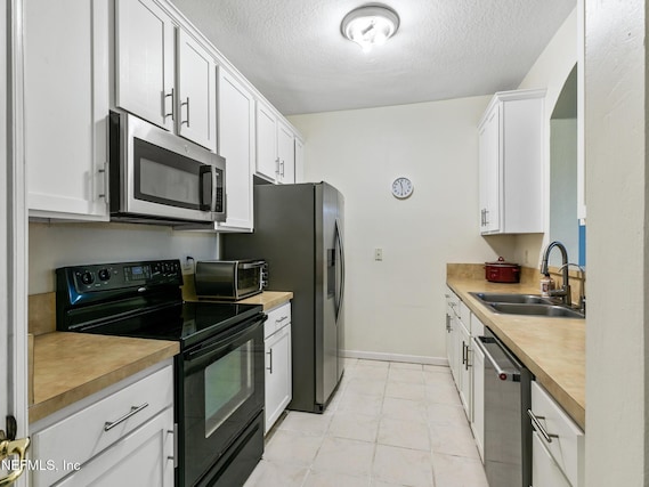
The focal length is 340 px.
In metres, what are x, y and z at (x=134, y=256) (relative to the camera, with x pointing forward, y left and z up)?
(1.79, 1.02, -0.07)

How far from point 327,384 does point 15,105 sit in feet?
7.77

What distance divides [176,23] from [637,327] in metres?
2.02

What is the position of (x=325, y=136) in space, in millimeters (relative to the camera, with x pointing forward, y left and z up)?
(3612, -10, 1151)

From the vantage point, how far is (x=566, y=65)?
7.01ft

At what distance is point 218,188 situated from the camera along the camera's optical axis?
1895 mm

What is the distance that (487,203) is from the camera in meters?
2.90

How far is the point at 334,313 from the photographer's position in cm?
267

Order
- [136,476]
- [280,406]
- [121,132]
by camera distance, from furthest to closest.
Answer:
[280,406], [121,132], [136,476]

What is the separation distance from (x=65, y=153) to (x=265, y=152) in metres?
1.64

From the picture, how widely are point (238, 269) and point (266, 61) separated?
1.62 m

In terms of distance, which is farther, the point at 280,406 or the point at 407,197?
the point at 407,197

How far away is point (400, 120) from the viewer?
3418 mm

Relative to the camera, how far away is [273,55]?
2.47m

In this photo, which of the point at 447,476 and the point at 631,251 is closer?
the point at 631,251

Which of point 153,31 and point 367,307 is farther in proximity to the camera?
point 367,307

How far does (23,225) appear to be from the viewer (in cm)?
60

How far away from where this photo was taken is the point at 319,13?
200 cm

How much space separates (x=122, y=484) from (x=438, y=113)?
11.6 ft

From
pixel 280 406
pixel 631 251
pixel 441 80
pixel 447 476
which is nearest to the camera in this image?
pixel 631 251

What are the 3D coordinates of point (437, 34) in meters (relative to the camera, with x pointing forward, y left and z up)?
(2.23, -0.74, 1.38)

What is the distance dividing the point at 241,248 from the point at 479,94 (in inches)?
103

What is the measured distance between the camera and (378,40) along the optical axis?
213 centimetres
